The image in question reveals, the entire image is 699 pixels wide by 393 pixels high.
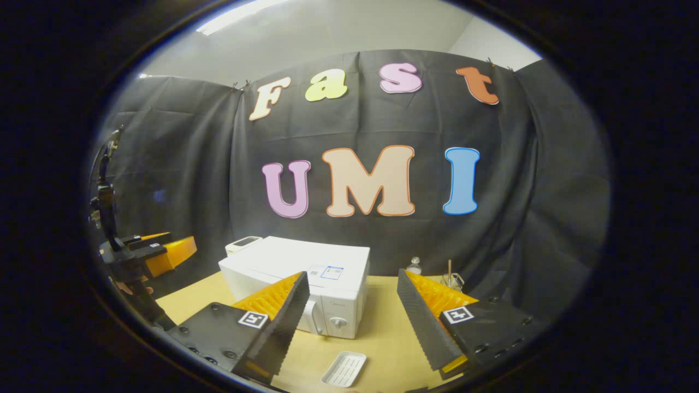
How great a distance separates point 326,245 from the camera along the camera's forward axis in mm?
590

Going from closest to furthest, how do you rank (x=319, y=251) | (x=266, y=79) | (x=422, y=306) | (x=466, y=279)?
1. (x=422, y=306)
2. (x=319, y=251)
3. (x=466, y=279)
4. (x=266, y=79)

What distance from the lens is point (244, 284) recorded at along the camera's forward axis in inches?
14.99

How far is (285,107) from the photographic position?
0.728 m

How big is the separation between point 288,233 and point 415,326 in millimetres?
828

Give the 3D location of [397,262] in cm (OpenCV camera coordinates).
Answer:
(20.7, 30.7, 70.9)

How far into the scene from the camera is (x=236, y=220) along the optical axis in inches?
35.67

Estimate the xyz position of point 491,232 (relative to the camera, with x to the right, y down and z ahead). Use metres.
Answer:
(0.616, 0.156, 0.569)

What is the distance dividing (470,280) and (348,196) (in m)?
0.763

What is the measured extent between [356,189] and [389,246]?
1.002 ft

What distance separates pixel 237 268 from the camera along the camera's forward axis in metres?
0.397

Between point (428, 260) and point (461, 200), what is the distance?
320 mm

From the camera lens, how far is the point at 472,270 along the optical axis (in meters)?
0.615

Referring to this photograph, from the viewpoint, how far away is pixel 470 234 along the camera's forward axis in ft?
1.970

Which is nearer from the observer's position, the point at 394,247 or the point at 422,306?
the point at 422,306

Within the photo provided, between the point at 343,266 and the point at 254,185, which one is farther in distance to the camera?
the point at 254,185

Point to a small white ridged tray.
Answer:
(344, 369)

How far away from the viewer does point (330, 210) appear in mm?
739
